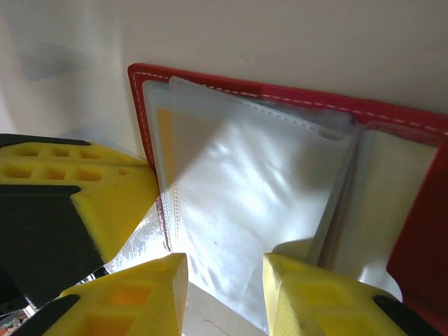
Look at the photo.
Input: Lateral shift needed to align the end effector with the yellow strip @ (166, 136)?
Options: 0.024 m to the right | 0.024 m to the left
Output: 0.024 m to the left
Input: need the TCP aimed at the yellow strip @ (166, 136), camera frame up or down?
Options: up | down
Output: up
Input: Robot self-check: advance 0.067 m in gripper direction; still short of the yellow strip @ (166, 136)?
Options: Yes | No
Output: No
